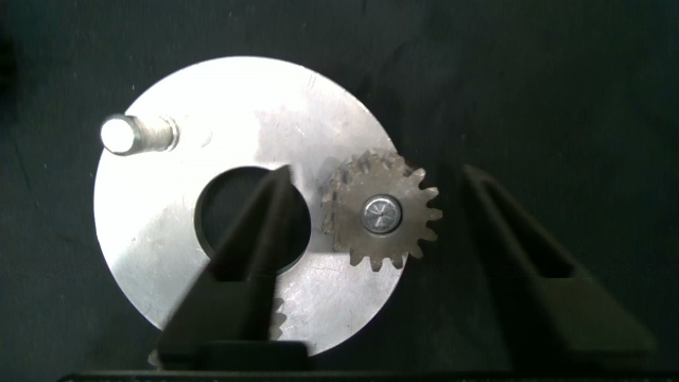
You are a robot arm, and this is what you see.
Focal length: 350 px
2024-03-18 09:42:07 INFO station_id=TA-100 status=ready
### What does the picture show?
A round metal plate with a hole in its middle, a bare pin and a toothed gear on it, seen past two dark gripper fingers.

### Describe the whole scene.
A silvery metal disc with a central hole lies on a dark surface. A bare pin sticks up at its upper left and a gear sits on its right side, while another gear is mostly hidden near the bottom. Two blurry, dark gripper fingers reach in from the lower edge.

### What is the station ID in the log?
The station ID is TA-100.

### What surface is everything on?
A dark, nearly black surface.

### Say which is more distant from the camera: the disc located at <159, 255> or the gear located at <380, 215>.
disc

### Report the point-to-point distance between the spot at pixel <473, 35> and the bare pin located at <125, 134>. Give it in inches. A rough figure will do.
6

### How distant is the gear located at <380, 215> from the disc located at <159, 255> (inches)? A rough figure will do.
4

